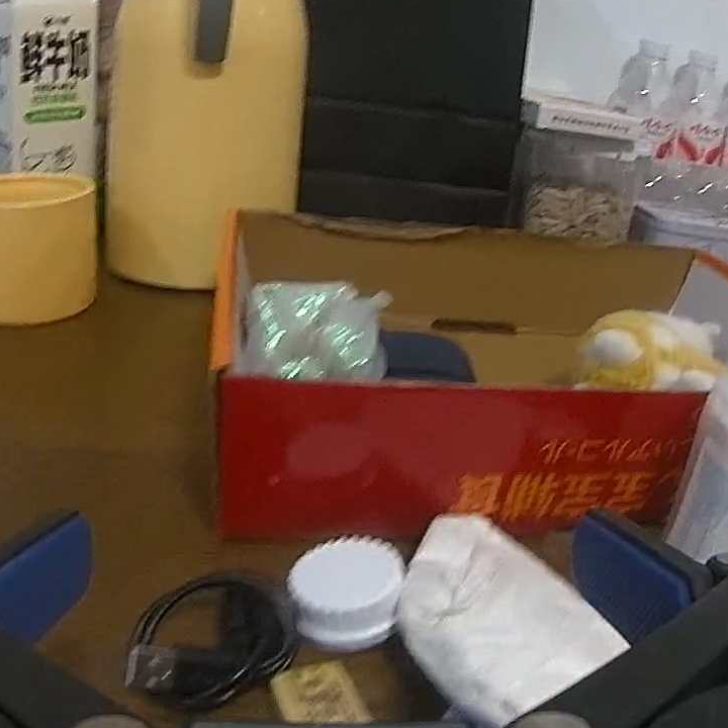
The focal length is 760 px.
Query: To stretch a string straight from the camera to one object, which needs the shorter string, the round white ribbed lid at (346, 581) or the yellow ceramic mug?
Result: the round white ribbed lid
Query: If someone pokes the right side of the round white ribbed lid from the camera's perspective, does it slide closer or farther with respect to the yellow ceramic mug?
Result: closer
Query: Is a small cleared corner of the counter enough for the yellow ceramic mug if it's enough for the round white ribbed lid?
Result: no
Query: Looking from the camera, should the label 'the round white ribbed lid is on the left of the yellow ceramic mug' be rejected?
Result: yes
Query: To get the red cardboard box at (526, 449) more centred, should the arm rotate the camera a bit left?
Result: no
Query: Would it be wrong to call the round white ribbed lid the smaller one compared with the yellow ceramic mug?
Result: no
